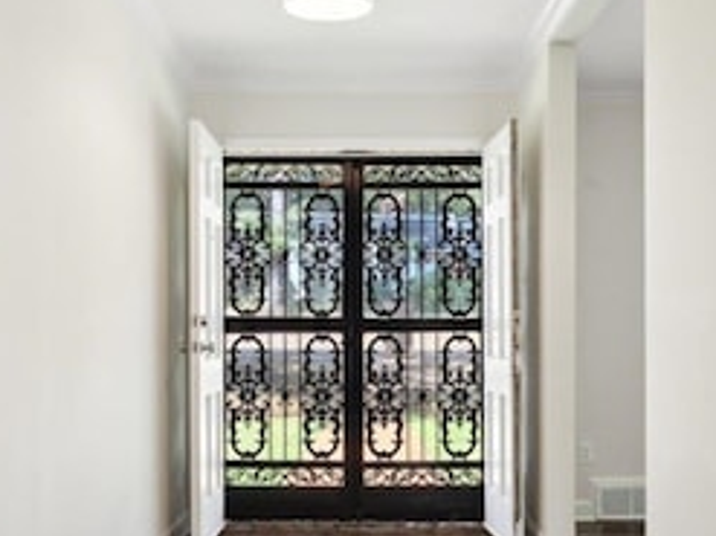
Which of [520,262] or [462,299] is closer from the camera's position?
[520,262]

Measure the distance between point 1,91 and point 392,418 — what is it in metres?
3.66

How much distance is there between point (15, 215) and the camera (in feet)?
9.72

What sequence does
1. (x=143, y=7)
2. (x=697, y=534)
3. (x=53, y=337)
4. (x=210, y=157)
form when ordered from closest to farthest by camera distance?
(x=697, y=534), (x=53, y=337), (x=143, y=7), (x=210, y=157)

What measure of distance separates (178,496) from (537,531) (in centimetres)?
179

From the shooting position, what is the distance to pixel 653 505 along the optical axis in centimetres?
312

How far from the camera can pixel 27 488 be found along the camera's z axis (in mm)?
2984

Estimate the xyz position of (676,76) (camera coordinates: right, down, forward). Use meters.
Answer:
(0.82, -0.49, 2.96)

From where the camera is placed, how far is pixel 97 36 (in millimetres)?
3972

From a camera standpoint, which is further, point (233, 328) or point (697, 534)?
point (233, 328)

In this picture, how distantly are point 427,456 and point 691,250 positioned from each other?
11.5 ft

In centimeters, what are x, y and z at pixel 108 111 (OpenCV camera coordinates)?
(-91, -57, 415)

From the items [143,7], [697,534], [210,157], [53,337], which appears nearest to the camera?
[697,534]

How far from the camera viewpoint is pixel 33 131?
314 centimetres

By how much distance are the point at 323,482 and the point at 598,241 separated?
2030 mm

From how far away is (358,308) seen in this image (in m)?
6.12

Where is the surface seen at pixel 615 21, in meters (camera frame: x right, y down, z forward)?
(1.15, -1.09, 5.15)

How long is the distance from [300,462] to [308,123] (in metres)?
1.84

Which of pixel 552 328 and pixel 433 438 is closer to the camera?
pixel 552 328

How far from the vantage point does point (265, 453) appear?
610 cm

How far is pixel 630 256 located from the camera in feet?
20.7

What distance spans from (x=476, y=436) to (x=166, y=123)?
2.34m

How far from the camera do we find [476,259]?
616 cm
